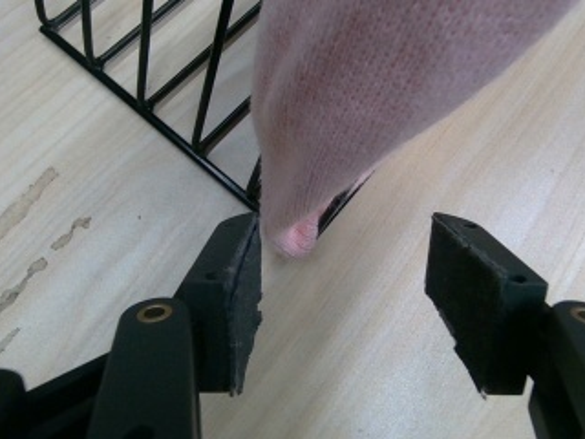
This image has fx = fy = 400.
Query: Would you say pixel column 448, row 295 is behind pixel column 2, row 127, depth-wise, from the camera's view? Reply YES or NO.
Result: NO
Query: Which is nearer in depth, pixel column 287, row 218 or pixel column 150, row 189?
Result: pixel column 287, row 218
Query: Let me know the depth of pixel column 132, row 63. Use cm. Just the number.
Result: 19.3
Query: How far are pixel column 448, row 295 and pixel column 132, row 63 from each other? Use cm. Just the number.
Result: 17.8
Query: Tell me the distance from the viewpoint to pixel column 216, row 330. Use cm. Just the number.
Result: 7.5
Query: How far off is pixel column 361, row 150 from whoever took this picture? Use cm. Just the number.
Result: 8.3
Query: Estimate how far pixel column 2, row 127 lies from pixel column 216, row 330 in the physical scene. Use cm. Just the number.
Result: 16.8
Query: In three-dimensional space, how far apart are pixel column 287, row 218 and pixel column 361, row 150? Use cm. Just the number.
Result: 2.4
